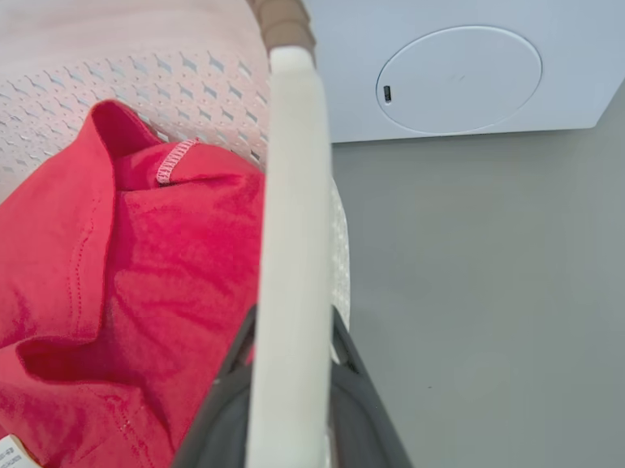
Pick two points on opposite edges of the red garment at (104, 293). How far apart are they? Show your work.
Real size ≈ 13.7 cm
Edges: (25, 447), (183, 143)
Size in pixels = sqrt((183 - 25)^2 + (447 - 143)^2) = 343 px
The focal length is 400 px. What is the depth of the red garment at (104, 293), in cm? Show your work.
Depth = focal length * real size / size in pixels = 400 * 13.7 / 343 = 16.0 cm
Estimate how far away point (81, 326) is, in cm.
15.4
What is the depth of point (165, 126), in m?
0.176
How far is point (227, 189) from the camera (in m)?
0.157
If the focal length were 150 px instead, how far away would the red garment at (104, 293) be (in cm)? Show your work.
Depth = focal length * real size / size in pixels = 150 * 13.7 / 343 = 6.0 cm
